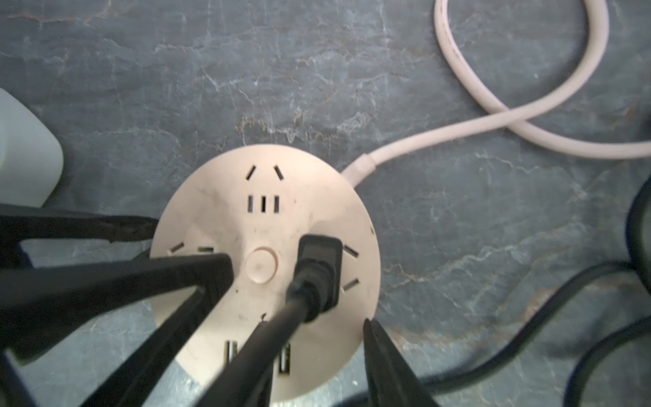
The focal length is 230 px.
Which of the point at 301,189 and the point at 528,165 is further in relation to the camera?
the point at 528,165

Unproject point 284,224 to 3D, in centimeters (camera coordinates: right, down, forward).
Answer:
(-1.6, 0.9, 10.6)

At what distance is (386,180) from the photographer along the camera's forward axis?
0.438 feet

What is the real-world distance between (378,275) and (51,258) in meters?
0.198

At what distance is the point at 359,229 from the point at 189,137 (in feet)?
0.394

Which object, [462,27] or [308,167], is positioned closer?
[308,167]

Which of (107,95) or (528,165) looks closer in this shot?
(528,165)

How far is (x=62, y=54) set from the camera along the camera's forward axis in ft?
0.519

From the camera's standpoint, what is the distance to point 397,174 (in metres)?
0.134

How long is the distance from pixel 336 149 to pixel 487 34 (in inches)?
4.51

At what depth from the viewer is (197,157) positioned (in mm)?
143

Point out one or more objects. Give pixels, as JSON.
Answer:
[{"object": "white rounded block", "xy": [24, 151]}, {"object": "black plug", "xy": [319, 271]}]

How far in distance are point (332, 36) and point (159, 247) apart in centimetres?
15.2

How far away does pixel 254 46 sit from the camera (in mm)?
149

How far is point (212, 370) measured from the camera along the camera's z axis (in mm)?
100

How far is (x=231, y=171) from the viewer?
0.110 metres

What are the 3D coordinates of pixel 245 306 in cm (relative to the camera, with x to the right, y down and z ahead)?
(-3.3, 4.4, 10.3)

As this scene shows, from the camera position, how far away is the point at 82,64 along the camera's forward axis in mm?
156
